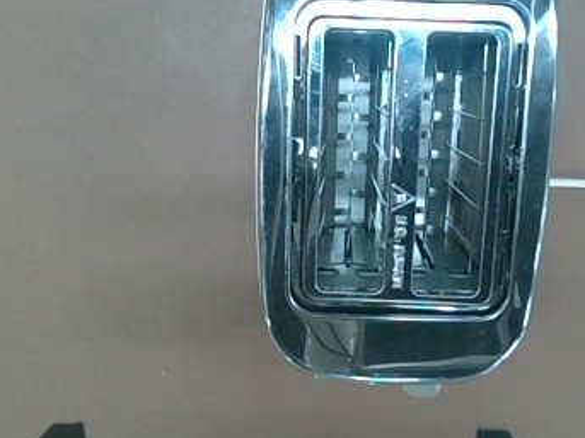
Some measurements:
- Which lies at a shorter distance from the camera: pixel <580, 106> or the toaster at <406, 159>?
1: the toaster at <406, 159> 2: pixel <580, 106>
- 1
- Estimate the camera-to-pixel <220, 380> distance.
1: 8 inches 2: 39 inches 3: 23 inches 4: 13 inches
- 3
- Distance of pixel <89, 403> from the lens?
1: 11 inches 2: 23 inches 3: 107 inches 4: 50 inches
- 2
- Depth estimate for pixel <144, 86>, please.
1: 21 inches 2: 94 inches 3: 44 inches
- 1
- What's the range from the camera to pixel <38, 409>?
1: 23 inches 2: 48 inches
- 1
